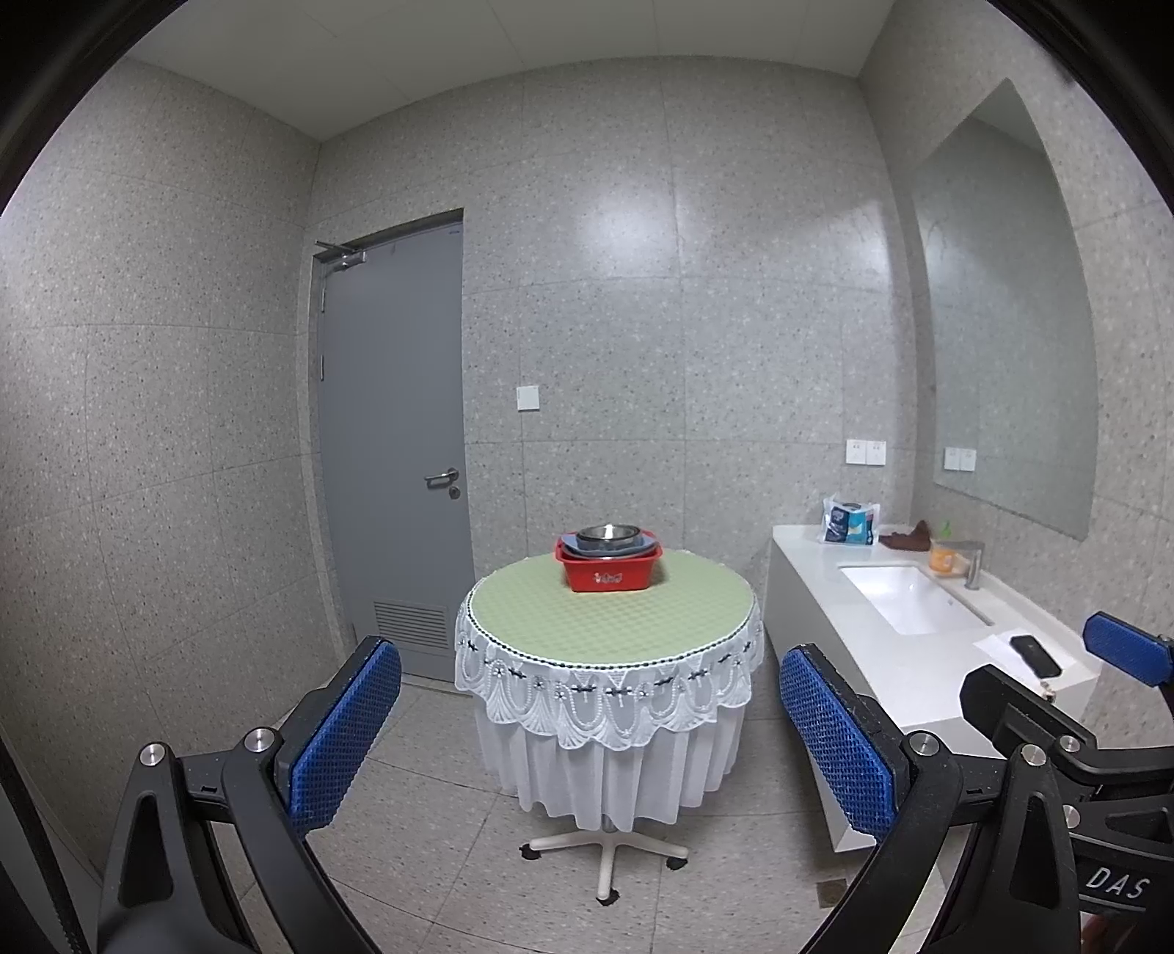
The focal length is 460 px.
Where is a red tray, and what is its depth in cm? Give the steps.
Pixel: (588, 574)
Edges: (564, 565), (652, 568)
Span in pixels = √((652 − 564)² + (568 − 565)²) = 88 px
Actual span ≈ 17.3 cm
Distance from the camera = focal length × actual span ÷ span in pixels = 460 × 17.3 ÷ 88 = 90.4 cm
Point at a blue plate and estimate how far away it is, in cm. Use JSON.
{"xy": [646, 541], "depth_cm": 92.6}
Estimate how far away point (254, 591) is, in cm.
157.1
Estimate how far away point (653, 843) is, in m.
0.94
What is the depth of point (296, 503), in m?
1.85
